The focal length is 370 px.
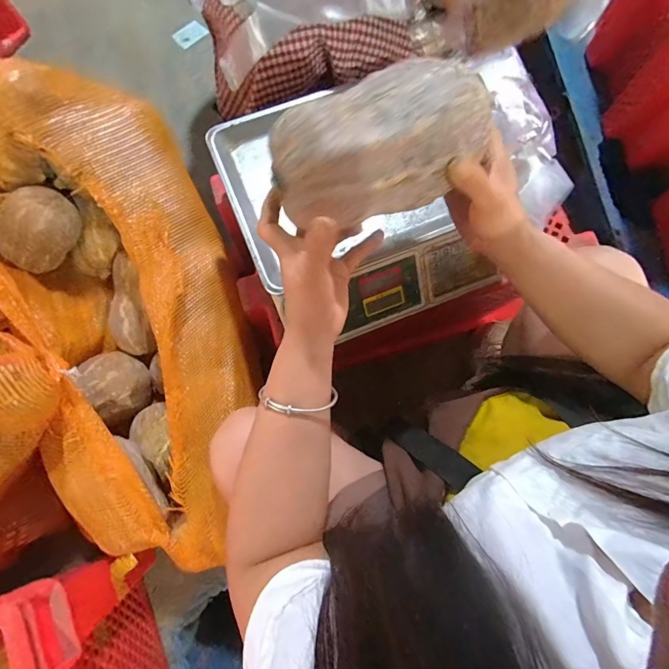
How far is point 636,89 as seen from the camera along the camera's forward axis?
902 millimetres

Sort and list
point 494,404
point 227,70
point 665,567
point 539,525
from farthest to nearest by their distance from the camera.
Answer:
point 227,70 → point 494,404 → point 539,525 → point 665,567

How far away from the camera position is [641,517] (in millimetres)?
219

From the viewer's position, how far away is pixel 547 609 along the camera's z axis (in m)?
0.194

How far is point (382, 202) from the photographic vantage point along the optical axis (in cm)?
29.4

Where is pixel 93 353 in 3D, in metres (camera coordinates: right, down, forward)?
(-0.415, 0.033, 0.629)

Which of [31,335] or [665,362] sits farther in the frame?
[31,335]

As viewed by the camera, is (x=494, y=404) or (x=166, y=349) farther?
(x=166, y=349)

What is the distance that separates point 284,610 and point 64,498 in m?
0.401

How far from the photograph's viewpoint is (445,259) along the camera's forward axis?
50.3cm

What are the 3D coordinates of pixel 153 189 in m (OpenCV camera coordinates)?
(-0.294, -0.235, 0.592)

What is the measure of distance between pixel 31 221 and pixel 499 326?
0.882 meters

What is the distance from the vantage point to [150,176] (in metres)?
0.593

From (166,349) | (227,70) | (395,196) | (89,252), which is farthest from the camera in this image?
(89,252)

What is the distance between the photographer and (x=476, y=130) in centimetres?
28.4

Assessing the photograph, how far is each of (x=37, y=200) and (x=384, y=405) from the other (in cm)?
80.3

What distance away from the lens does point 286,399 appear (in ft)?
1.009

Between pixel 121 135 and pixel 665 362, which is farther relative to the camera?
pixel 121 135

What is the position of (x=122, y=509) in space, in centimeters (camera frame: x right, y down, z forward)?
(-27.7, 22.9, 48.0)

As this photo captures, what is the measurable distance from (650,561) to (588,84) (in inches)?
41.72

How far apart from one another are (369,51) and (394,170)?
424mm

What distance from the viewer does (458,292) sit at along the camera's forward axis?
0.538 m

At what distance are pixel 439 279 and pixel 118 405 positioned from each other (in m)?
0.541
